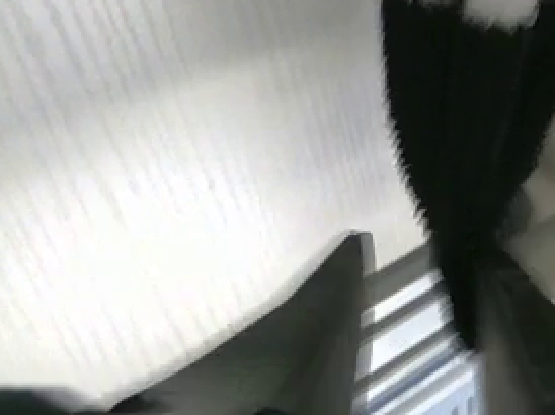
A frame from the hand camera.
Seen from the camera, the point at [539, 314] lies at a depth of 3.8 in.
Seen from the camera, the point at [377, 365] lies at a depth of 14.3 in.
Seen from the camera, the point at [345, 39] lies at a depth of 10.4 in.
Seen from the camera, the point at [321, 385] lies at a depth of 3.6 in.
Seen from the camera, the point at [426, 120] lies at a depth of 4.4 in.
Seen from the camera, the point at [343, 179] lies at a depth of 11.6 in.
